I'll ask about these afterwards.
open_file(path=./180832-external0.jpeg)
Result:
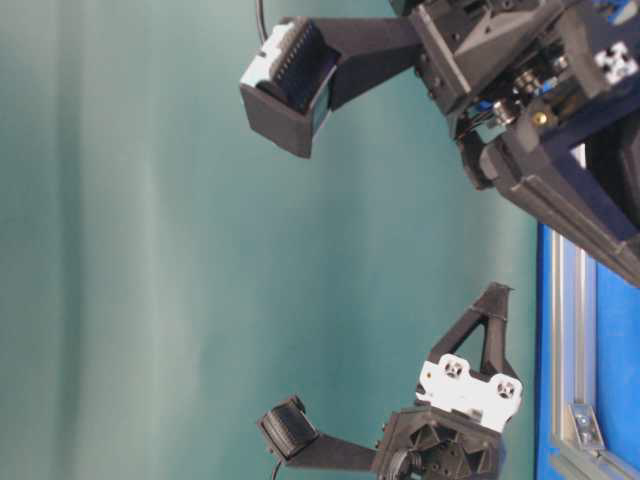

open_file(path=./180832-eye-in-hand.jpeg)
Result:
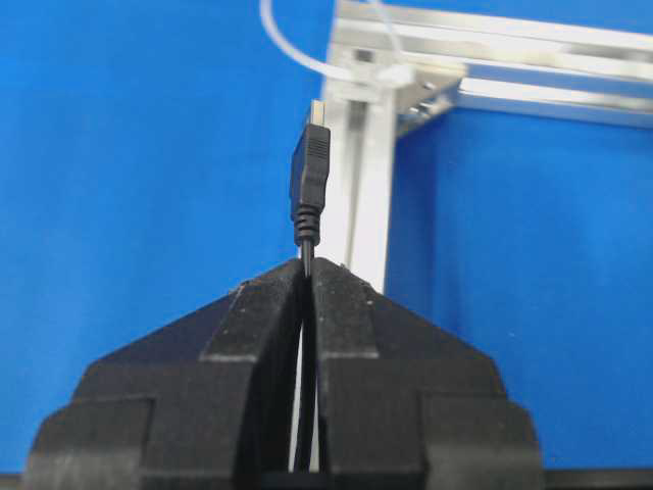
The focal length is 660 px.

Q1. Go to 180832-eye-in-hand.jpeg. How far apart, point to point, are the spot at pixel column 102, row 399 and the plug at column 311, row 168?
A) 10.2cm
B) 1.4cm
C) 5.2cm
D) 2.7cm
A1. A) 10.2cm

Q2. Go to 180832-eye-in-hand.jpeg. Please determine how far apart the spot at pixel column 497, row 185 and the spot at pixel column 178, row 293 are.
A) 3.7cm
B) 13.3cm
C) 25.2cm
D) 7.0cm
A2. B) 13.3cm

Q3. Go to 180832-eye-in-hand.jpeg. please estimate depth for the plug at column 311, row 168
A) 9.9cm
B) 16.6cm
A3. B) 16.6cm

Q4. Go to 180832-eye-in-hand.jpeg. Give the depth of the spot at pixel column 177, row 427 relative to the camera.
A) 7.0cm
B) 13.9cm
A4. A) 7.0cm

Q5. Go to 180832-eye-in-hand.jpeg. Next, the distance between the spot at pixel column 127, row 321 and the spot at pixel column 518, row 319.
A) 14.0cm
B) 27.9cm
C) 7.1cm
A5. A) 14.0cm

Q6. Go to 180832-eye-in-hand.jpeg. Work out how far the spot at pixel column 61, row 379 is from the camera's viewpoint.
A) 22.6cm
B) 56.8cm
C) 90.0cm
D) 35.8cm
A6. A) 22.6cm

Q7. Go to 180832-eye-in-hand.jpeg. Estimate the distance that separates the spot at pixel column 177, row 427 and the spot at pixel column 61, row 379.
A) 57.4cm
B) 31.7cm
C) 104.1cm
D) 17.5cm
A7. D) 17.5cm

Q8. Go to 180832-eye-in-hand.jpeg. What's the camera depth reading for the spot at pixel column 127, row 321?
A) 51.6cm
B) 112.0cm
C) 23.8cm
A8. C) 23.8cm

